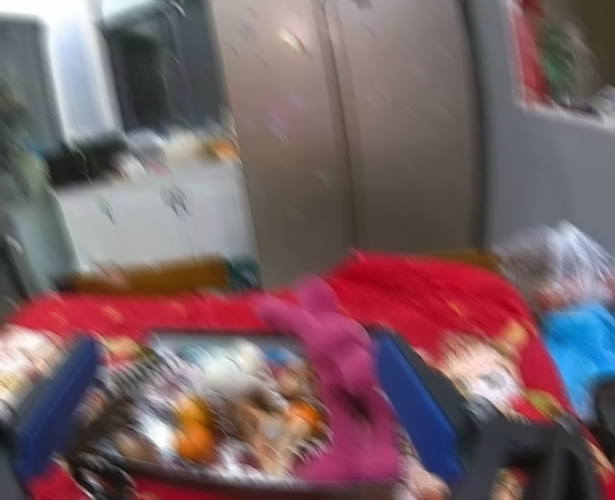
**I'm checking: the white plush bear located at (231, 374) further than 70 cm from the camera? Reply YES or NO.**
NO

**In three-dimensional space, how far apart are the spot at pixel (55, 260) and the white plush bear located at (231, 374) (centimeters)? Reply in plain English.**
Just about 234.5 cm.

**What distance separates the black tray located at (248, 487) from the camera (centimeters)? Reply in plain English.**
That's 24.2 cm.

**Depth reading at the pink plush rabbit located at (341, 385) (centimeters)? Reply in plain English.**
The depth is 30.6 cm.

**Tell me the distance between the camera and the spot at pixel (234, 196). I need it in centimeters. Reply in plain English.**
Approximately 174.4 cm.

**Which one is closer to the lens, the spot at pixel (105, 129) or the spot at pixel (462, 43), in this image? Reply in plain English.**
Going with the spot at pixel (462, 43).

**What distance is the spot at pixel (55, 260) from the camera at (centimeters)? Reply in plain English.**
Roughly 197.0 cm from the viewpoint.

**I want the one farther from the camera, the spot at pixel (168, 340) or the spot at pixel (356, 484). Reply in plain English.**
The spot at pixel (168, 340) is further away.

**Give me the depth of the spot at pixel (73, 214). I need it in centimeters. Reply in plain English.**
The spot at pixel (73, 214) sits about 183.3 cm away.

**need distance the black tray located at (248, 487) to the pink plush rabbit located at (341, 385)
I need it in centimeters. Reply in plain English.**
roughly 12.2 cm

